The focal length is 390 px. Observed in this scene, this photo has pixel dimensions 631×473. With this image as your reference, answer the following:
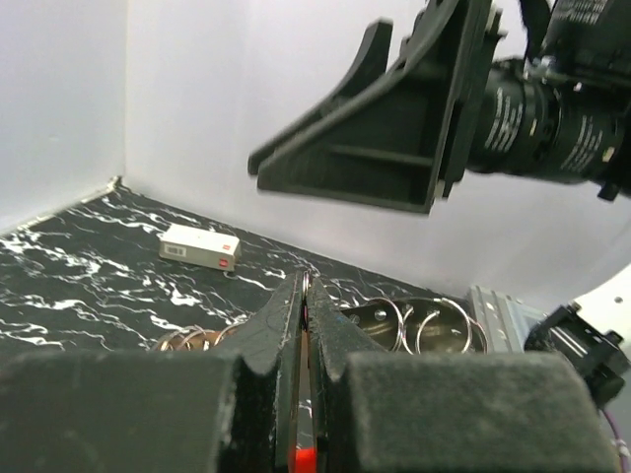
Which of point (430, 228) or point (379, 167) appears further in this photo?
point (430, 228)

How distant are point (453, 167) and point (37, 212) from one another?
0.678m

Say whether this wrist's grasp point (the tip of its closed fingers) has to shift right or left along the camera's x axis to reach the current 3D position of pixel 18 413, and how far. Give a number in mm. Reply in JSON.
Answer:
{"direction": "left", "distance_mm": 21}

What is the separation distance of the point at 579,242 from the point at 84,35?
88.7cm

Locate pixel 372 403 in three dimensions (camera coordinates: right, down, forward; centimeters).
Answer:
(0.5, 1.3, 3.1)

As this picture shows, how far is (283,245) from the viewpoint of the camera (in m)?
0.712

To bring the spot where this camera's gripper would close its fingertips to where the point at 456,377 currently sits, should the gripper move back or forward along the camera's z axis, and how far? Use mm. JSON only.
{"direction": "back", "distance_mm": 117}

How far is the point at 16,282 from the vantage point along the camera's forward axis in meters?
0.483

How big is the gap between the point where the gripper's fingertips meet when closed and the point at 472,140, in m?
0.112

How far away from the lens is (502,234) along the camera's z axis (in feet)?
2.183

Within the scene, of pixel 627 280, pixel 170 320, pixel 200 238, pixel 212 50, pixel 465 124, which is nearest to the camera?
pixel 465 124

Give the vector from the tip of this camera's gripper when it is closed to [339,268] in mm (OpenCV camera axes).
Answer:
(57, 33, 534)

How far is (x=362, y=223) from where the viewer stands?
0.713m

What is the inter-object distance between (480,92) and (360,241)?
0.557 meters

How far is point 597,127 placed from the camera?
0.694ft

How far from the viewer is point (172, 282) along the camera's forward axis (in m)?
0.550

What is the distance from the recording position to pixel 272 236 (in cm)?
75.0

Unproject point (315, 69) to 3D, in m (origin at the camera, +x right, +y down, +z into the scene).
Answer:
(0.012, -0.276, 0.626)

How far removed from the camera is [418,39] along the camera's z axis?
0.168 m

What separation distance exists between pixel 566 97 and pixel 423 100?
90 mm

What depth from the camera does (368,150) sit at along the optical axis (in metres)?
0.181

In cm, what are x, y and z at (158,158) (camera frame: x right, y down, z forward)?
(-30.6, -16.5, 78.5)

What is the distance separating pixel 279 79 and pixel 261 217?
258 mm

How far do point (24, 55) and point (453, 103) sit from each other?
626 millimetres

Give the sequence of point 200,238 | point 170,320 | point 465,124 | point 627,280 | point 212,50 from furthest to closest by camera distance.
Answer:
point 212,50
point 200,238
point 170,320
point 627,280
point 465,124

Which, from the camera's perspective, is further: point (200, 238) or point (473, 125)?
point (200, 238)

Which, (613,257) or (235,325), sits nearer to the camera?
(235,325)
